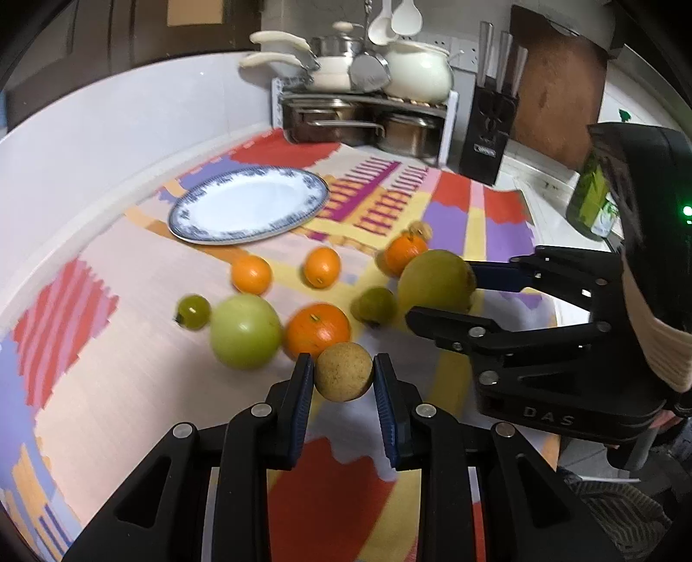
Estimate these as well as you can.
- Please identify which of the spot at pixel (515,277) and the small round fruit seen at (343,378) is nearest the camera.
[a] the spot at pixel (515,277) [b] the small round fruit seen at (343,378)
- b
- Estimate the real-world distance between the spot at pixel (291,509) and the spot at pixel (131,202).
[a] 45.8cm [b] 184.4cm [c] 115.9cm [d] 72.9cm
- a
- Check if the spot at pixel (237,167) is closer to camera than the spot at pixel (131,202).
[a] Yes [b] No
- b
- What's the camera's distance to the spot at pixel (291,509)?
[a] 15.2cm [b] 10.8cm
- b
